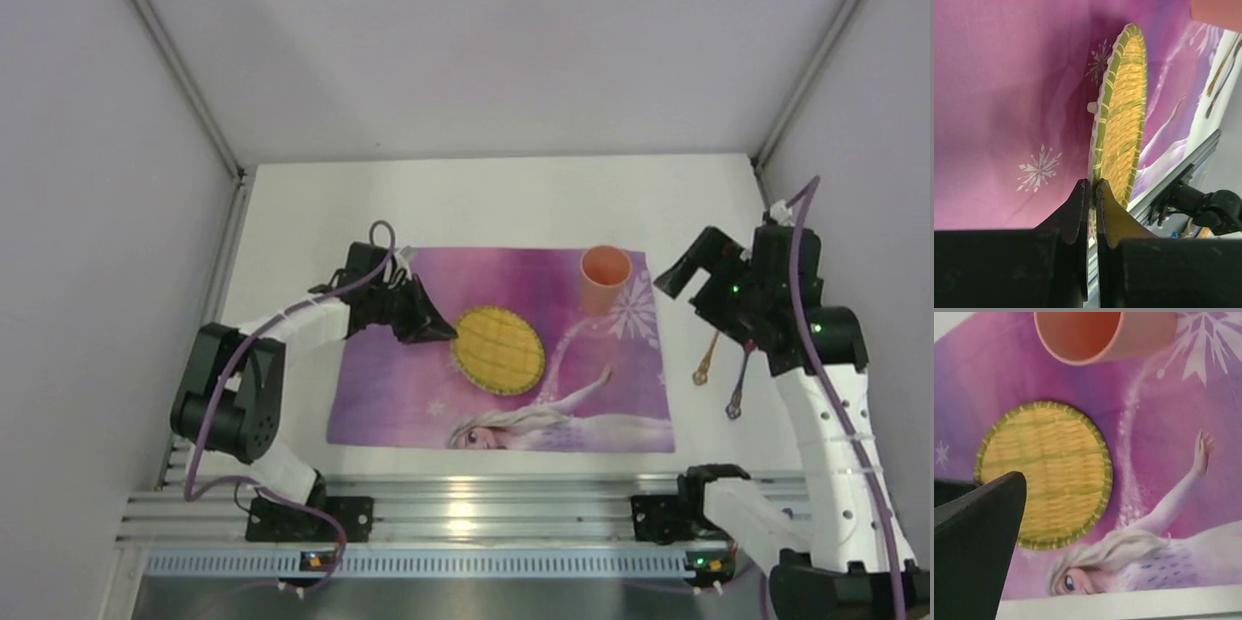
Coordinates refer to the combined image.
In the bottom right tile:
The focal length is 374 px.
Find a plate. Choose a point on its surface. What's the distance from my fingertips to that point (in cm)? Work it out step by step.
Where the fingertips would meet: pixel (1134, 476), depth ≈ 14.9 cm
Plate: pixel (1044, 474), depth ≈ 48.1 cm
Forward = object depth - fingertip depth = 48.1 - 14.9 = 33.2 cm
Right of the fingertips ≈ -12.5 cm
Down from the fingertips ≈ 4.2 cm
Straight-line distance = √(forward² + right² + down²) = √(33.2² + (-12.5)² + 4.2²) = 35.7 cm
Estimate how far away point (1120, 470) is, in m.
0.433
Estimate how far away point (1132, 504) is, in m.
0.433
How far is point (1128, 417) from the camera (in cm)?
41.8
